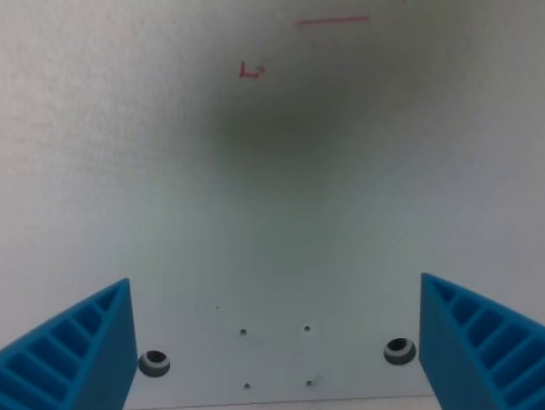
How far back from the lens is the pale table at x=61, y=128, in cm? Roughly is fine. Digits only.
36
